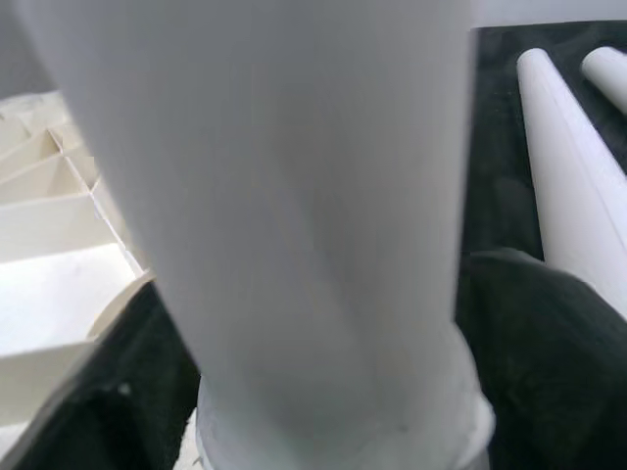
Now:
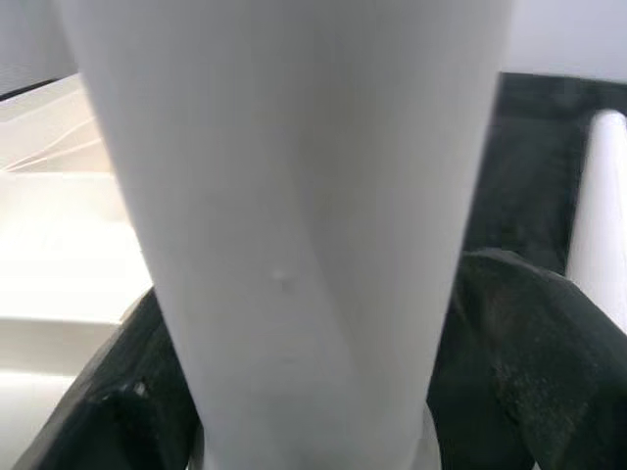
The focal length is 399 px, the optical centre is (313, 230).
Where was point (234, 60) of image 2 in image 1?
out of view
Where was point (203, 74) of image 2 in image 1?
out of view
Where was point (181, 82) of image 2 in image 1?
out of view
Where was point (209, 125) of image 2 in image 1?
out of view
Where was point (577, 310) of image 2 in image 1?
on the gripper
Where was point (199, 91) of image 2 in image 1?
out of view
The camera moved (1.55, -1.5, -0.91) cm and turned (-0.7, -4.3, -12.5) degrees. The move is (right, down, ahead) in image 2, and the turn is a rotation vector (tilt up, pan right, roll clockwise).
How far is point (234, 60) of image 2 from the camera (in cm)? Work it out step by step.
Match in image 1: out of view, so can't triangulate
Depth ≈ 4.3 cm
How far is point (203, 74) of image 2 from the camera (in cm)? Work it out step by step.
Match in image 1: out of view, so can't triangulate
Depth ≈ 4.4 cm
